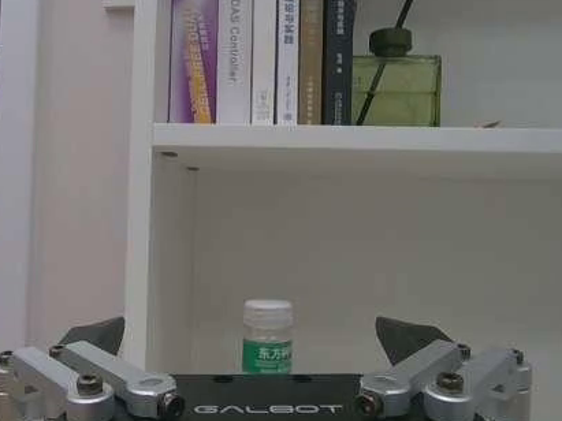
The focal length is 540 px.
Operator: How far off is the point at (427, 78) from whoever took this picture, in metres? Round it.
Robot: 0.52 m
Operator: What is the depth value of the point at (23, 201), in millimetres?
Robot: 637 mm
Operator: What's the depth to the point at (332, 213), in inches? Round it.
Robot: 25 in
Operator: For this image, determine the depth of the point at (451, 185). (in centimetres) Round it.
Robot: 65 cm
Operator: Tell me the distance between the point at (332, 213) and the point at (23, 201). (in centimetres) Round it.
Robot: 38 cm
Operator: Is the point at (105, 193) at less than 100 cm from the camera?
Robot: Yes
